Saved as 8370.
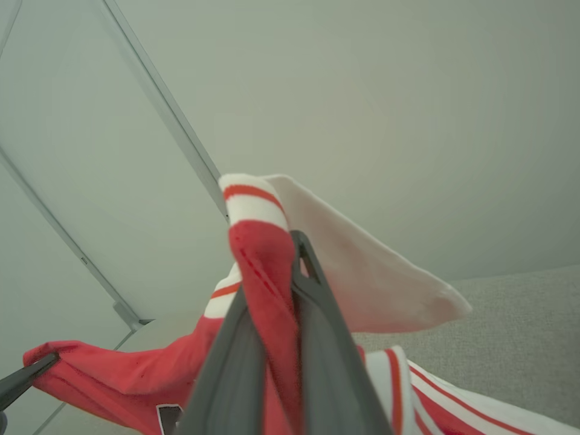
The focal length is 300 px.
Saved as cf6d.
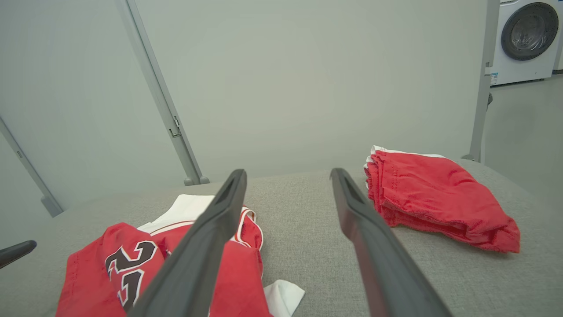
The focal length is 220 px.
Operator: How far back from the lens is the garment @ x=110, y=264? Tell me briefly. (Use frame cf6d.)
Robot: Depth: 9.3 inches.
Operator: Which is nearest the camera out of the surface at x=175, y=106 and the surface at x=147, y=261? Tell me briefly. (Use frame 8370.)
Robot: The surface at x=175, y=106, I think.
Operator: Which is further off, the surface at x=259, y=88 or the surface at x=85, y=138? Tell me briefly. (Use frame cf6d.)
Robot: Farther: the surface at x=85, y=138
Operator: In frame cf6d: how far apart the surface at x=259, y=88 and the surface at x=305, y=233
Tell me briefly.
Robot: ~20.2 inches
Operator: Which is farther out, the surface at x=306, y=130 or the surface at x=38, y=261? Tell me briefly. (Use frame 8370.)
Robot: That would be the surface at x=38, y=261.
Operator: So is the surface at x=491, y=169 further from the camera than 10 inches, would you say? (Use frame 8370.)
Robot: yes
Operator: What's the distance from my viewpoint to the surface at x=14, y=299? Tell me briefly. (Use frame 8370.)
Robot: I'd say 41.1 inches.
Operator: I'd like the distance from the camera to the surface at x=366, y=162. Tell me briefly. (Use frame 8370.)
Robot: Approximately 22.9 inches.
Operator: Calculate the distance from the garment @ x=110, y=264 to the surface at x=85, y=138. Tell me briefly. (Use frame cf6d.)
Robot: Approximately 35.6 inches.
